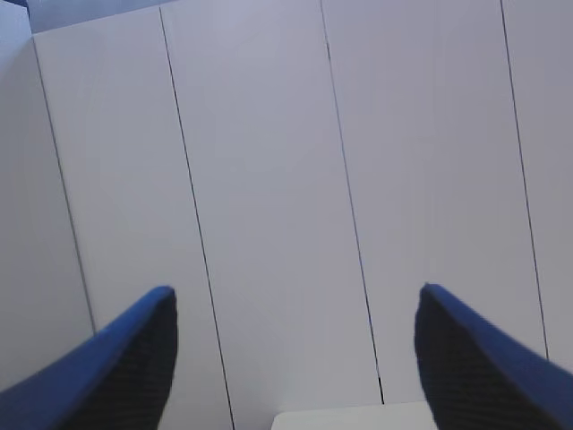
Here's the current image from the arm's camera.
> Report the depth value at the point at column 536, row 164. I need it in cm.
About 101.4 cm.
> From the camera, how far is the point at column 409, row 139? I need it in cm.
Close to 104.1 cm.
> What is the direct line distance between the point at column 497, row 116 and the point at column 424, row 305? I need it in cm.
Around 102.9 cm.
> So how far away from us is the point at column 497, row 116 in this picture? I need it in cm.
Estimated at 101.1 cm.
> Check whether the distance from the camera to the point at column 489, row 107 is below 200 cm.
yes
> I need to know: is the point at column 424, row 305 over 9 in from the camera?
no
